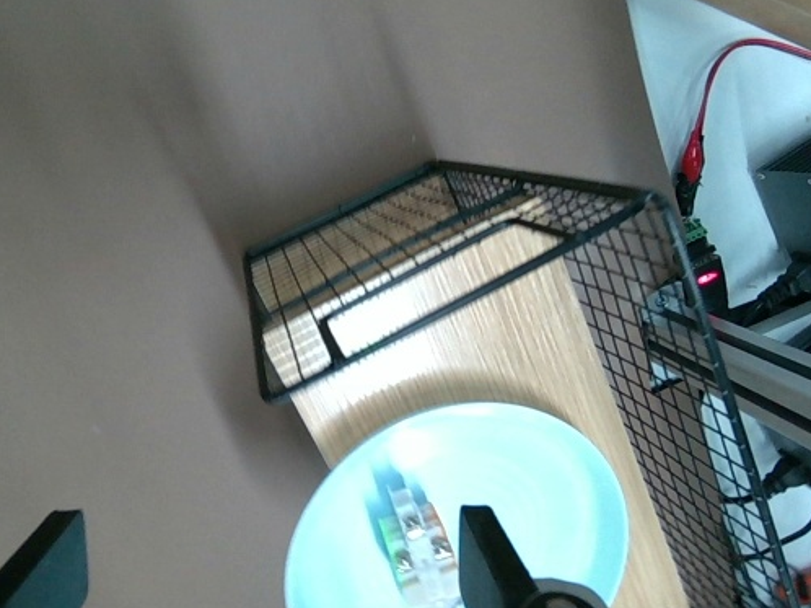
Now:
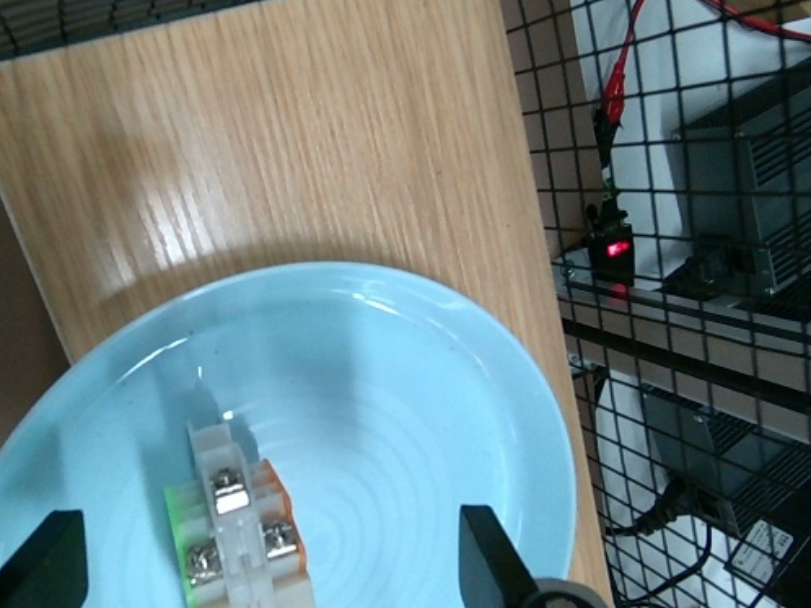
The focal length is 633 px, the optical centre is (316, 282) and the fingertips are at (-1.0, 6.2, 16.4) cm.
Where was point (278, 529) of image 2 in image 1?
[440, 544]
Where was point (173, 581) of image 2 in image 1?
[389, 569]
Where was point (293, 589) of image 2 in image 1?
[450, 574]
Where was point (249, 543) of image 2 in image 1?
[426, 553]
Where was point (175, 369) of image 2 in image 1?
[379, 463]
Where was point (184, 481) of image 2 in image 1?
[389, 516]
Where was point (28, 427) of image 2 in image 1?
[314, 504]
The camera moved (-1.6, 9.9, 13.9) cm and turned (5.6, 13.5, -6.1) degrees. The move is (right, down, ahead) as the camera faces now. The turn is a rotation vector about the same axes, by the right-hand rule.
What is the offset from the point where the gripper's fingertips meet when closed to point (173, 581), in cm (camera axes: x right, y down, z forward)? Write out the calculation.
In image 1: (389, 569)
Lens distortion: small
Without the rotation = (389, 569) rotated by (-5.6, -13.5, 6.1) degrees = (203, 648)
Parallax in y = 648 − 581 = 67 px
Pixels from centre = 648 − 282 = 366 px
Depth = (focal length × move down − pixels from centre × move ahead) ÷ parallax = (633 × 9.9 − 366 × 13.9) ÷ 67 = (6266.7 − 5087.4) ÷ 67 = 1179.3 ÷ 67 = 17.6 cm
Right of the camera = (x − centre x) × depth ÷ focal length = (173 − 316) × 17.6 ÷ 633 = -4.0 cm
Down from the camera = (y − centre y) × depth ÷ focal length = (581 − 282) × 17.6 ÷ 633 = 8.3 cm
Offset = (right, down, depth) − fingertips = (-4.0, 8.3, 17.6) − (-1.0, 6.2, 16.4) = (-3.0, 2.1, 1.2) cm
Between the fingers? no
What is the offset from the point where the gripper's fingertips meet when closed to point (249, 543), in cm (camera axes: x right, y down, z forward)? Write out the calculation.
In image 1: (426, 553)
Lens distortion: small
Without the rotation = (426, 553) rotated by (-5.6, -13.5, 6.1) degrees = (244, 630)
Parallax in y = 630 − 543 = 87 px
Pixels from centre = 630 − 282 = 348 px
Depth = (focal length × move down − pixels from centre × move ahead) ÷ parallax = (633 × 9.9 − 348 × 13.9) ÷ 87 = (6266.7 − 4837.2) ÷ 87 = 1429.5 ÷ 87 = 16.4 cm
Right of the camera = (x − centre x) × depth ÷ focal length = (249 − 316) × 16.4 ÷ 633 = -1.7 cm
Down from the camera = (y − centre y) × depth ÷ focal length = (543 − 282) × 16.4 ÷ 633 = 6.8 cm
Offset = (right, down, depth) − fingertips = (-1.7, 6.8, 16.4) − (-1.0, 6.2, 16.4) = (-0.7, 0.6, 0.0) cm
Between the fingers? yes
